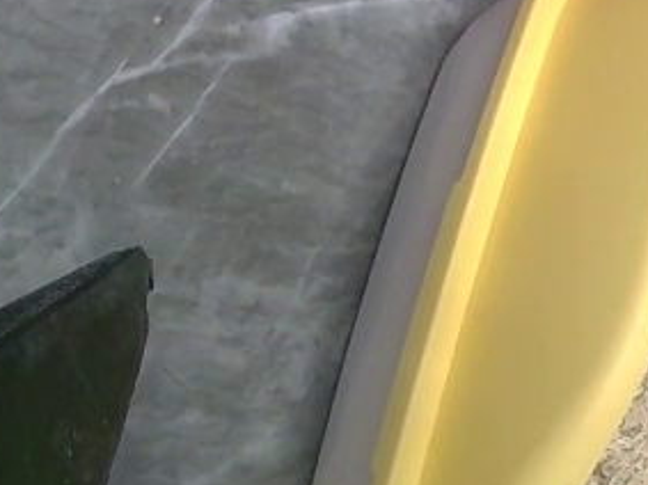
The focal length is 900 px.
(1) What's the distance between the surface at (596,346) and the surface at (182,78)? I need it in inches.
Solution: The distance is about 6.7 inches.
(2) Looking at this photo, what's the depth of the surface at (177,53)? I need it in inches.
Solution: 12.7 inches or so.
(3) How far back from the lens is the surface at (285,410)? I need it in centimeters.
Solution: 35.4 centimeters or so.
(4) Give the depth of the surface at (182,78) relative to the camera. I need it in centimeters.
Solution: Around 32.4 centimeters.
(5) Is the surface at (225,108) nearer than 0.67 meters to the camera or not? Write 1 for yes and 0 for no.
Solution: 1
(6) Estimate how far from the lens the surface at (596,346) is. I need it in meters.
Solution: Roughly 0.259 meters from the viewpoint.
